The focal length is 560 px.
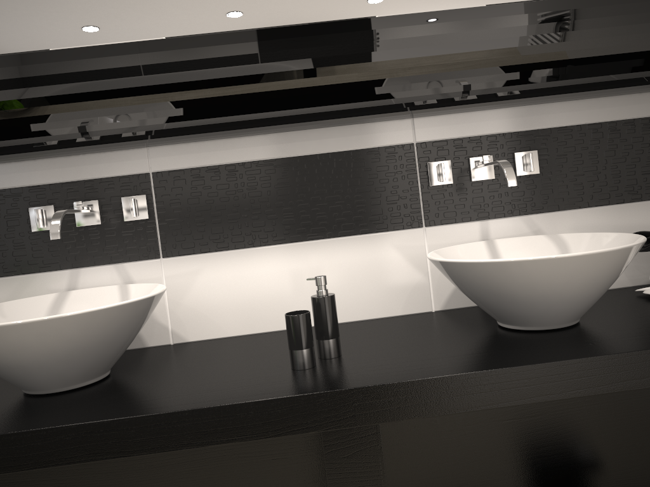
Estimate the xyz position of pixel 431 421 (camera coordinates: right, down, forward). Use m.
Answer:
(0.32, 0.58, 1.67)

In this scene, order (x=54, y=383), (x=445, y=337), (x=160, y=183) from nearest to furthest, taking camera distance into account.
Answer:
(x=54, y=383)
(x=445, y=337)
(x=160, y=183)

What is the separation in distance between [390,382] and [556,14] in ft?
3.72

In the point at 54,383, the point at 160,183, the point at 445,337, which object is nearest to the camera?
the point at 54,383

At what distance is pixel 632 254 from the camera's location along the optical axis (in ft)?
4.42

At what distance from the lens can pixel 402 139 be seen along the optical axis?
183cm

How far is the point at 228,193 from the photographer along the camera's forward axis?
181cm

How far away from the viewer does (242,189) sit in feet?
5.95

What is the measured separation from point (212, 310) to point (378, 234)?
0.59 metres

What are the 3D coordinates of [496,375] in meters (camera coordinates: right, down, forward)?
(0.36, 0.32, 1.19)

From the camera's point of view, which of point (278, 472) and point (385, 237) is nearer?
point (278, 472)

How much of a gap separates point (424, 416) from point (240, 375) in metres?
0.46

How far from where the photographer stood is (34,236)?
5.86ft

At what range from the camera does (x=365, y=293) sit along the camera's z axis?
184cm

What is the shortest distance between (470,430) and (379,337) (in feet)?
1.37

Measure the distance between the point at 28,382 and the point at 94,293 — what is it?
16.9 inches

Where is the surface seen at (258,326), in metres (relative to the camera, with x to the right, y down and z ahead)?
(-0.22, 0.33, 1.83)

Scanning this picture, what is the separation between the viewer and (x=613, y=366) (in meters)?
1.20

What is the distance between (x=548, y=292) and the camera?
134cm

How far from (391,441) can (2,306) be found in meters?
1.20

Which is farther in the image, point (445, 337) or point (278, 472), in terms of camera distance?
point (278, 472)

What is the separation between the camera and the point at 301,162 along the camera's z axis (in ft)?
5.96

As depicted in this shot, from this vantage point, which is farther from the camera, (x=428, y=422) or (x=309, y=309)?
(x=309, y=309)
